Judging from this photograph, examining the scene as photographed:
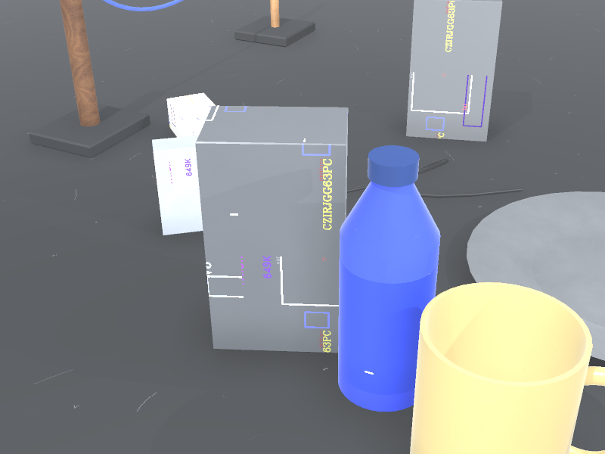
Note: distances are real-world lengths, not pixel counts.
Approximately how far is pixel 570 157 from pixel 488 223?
212 millimetres

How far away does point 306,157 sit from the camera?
497mm

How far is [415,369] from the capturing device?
0.512m

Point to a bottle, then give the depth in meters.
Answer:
(385, 283), 0.471 meters

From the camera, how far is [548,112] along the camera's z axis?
3.182 ft

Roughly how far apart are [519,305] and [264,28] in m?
0.879

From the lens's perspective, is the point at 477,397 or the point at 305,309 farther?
the point at 305,309

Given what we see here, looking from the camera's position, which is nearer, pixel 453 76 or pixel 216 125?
pixel 216 125

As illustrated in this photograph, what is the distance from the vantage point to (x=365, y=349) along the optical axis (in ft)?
1.644

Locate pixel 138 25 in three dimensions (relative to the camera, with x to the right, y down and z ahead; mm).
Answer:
(-277, -340, 1325)

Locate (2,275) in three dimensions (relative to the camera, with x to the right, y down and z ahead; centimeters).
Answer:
(-25.6, 4.2, 67.0)

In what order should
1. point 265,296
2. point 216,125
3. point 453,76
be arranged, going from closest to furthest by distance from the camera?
point 216,125 < point 265,296 < point 453,76

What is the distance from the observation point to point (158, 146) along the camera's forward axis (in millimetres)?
690

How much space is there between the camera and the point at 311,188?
0.508 meters

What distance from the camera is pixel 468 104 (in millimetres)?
877

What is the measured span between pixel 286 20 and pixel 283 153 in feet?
2.749

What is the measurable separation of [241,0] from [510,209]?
2.923 feet

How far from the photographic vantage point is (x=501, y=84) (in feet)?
3.468
